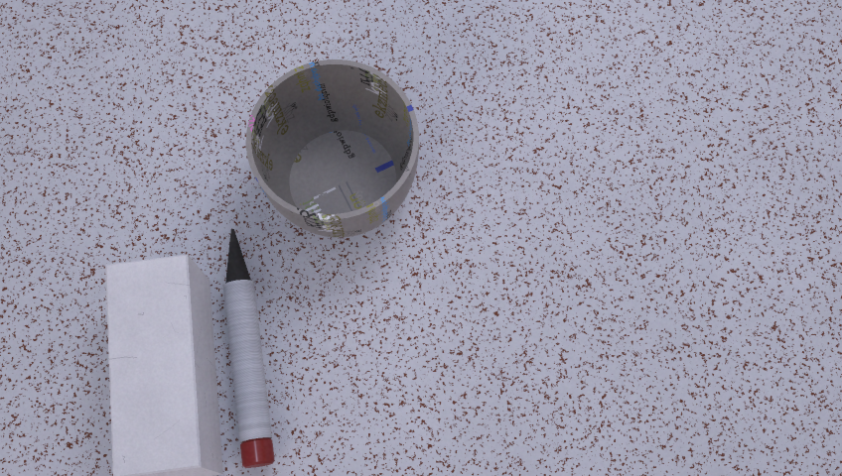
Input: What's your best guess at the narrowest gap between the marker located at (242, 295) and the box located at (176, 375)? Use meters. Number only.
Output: 0.007
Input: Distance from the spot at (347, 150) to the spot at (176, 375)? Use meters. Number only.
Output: 0.141
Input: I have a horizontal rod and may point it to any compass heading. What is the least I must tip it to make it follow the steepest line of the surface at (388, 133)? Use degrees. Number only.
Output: 72
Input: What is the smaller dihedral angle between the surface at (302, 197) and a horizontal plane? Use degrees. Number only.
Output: 0
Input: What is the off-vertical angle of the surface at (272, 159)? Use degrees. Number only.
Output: 14
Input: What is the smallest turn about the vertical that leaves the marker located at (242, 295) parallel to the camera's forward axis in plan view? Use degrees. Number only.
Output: 7
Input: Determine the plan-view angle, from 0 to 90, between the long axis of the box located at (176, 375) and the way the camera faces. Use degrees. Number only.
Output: 5
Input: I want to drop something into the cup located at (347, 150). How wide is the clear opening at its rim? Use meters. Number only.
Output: 0.070
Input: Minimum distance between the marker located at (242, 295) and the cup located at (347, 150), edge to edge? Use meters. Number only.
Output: 0.025
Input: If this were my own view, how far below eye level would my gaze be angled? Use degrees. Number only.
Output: 73
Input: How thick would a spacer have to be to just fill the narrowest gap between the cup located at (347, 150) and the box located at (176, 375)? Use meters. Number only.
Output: 0.042
